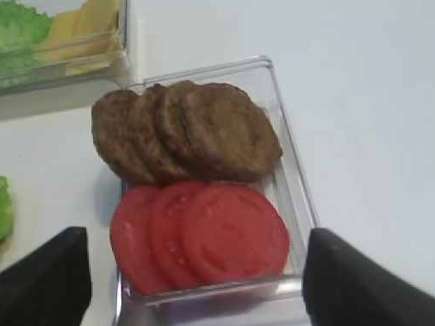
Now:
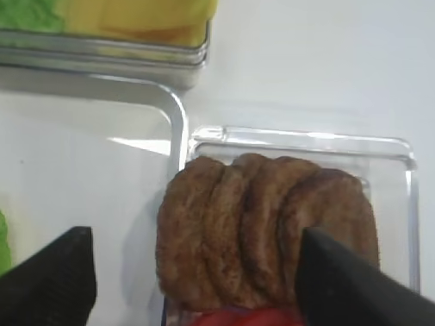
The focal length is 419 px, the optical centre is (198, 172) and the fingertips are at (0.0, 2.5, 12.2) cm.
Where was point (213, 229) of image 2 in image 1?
[133, 119]
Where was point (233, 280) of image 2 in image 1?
[153, 148]
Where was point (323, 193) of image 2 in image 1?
[208, 88]
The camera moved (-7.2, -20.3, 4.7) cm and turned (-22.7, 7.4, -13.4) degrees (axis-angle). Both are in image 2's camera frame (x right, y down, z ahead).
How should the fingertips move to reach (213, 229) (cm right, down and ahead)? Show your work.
Same point in image 1: (133, 119)
Lens distortion: small
Without the rotation = (133, 119) rotated by (22.7, -7.4, 13.4) degrees = (100, -97)
Disparity in y = -97 - 229 = -326 px
Pixels from centre = -97 - 172 = -269 px
Depth = (focal length * move down - pixels from centre * move ahead) / disparity = (419 * (-20.3) - (-269) * 4.7) / (-326) = (-8505.7 - (-1264.3)) / (-326) = -7241.4 / (-326) = 22.2 cm
Right of the camera = (x - centre x) * depth / focal length = (213 - 198) * 22.2 / 419 = 0.8 cm
Down from the camera = (y - centre y) * depth / focal length = (229 - 172) * 22.2 / 419 = 3.0 cm
Offset = (right, down, depth) - fingertips = (0.8, 3.0, 22.2) - (0.0, 2.5, 12.2) = (0.8, 0.5, 10.0) cm
Between the fingers? no
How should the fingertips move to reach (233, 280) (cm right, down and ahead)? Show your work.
Same point in image 1: (153, 148)
Lens distortion: small
Without the rotation = (153, 148) rotated by (22.7, -7.4, 13.4) degrees = (118, -52)
Disparity in y = -52 - 280 = -332 px
Pixels from centre = -52 - 172 = -224 px
Depth = (focal length * move down - pixels from centre * move ahead) / disparity = (419 * (-20.3) - (-224) * 4.7) / (-332) = (-8505.7 - (-1052.8)) / (-332) = -7452.9 / (-332) = 22.4 cm
Right of the camera = (x - centre x) * depth / focal length = (233 - 198) * 22.4 / 419 = 1.9 cm
Down from the camera = (y - centre y) * depth / focal length = (280 - 172) * 22.4 / 419 = 5.8 cm
Offset = (right, down, depth) - fingertips = (1.9, 5.8, 22.4) - (0.0, 2.5, 12.2) = (1.9, 3.3, 10.2) cm
Between the fingers? no
